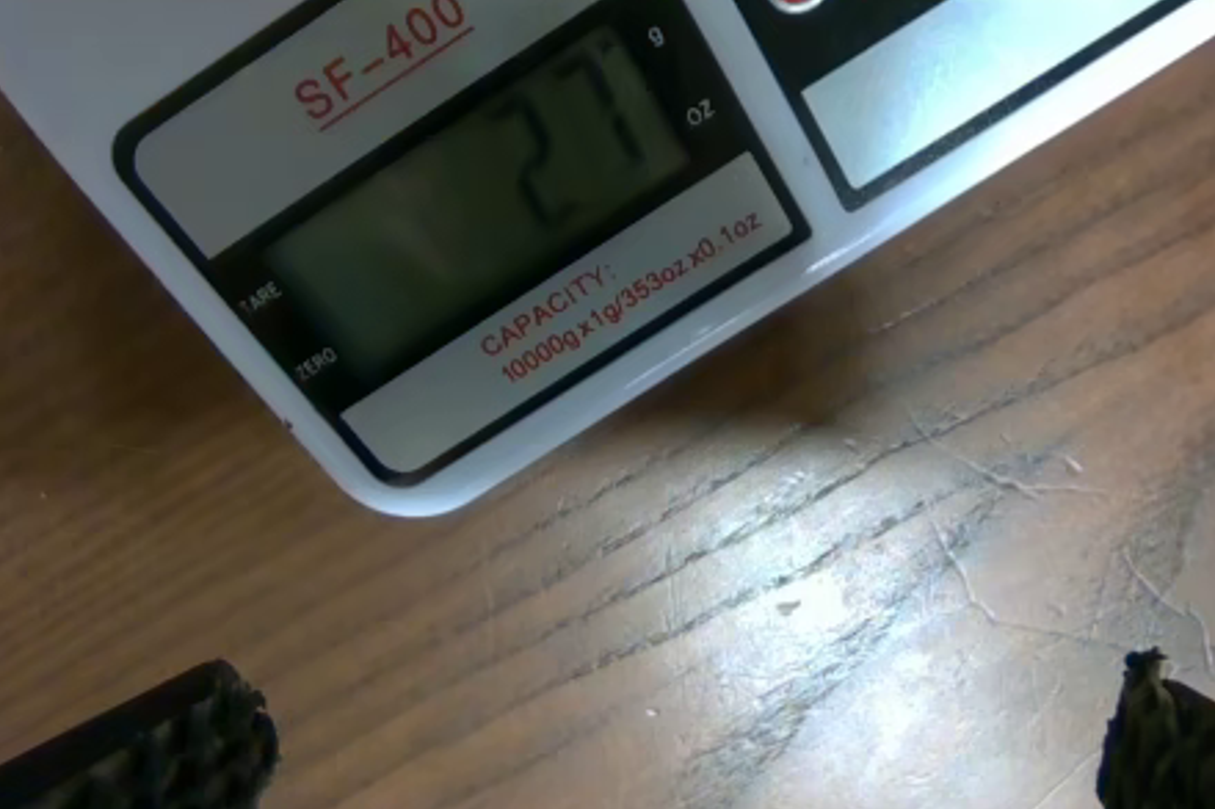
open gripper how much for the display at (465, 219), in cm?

Approximately 2.2 cm.

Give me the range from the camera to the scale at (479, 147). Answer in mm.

Approximately 111 mm.

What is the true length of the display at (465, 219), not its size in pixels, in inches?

Approximately 2.0 in.

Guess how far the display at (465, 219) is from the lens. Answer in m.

Approximately 0.114 m.

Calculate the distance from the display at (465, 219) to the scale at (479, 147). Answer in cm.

Approximately 0.9 cm.

